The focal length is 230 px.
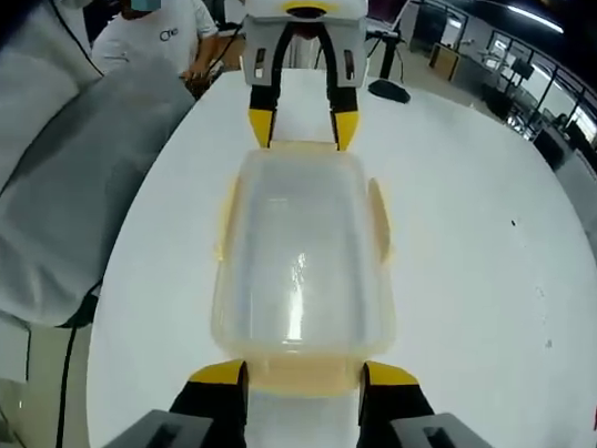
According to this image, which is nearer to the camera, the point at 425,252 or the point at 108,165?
the point at 425,252

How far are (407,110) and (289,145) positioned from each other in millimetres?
383

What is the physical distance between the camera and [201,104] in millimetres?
420

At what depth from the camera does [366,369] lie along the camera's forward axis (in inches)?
3.54

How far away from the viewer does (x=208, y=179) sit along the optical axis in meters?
0.286

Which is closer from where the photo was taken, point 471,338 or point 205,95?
point 471,338

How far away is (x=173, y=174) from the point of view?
293 millimetres

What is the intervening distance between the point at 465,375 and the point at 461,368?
11 mm

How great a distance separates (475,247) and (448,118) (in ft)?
1.307

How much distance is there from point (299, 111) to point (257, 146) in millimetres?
128

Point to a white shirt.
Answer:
(160,38)

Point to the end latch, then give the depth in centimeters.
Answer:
(304, 374), 10.6 centimeters

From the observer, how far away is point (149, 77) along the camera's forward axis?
0.313 metres

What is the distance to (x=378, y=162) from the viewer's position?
12.45 inches

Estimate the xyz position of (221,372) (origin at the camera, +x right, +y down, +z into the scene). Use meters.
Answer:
(-0.034, 0.063, 0.083)

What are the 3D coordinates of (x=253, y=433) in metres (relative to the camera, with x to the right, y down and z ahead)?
(-0.038, 0.168, 0.130)

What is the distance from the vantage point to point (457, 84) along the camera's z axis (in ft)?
10.547

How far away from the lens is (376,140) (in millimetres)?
350
